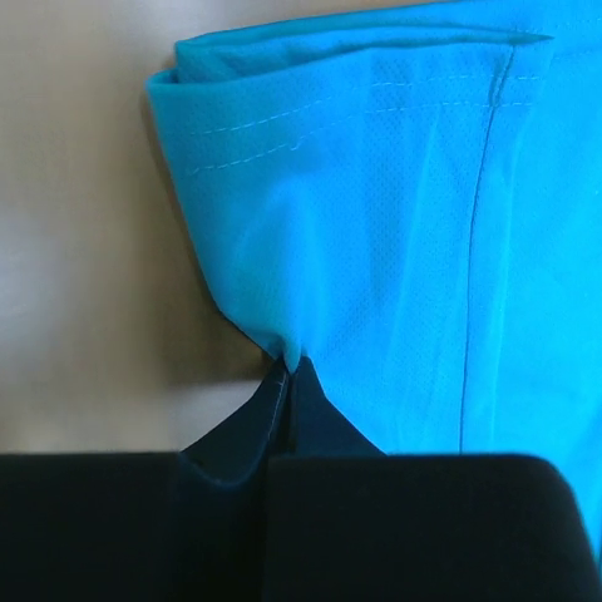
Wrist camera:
How far are the tips of the gripper jaws from the fabric located at (432,200)? Use a full sentence.
The fabric located at (432,200) lies roughly 6.6 cm from the fingertips.
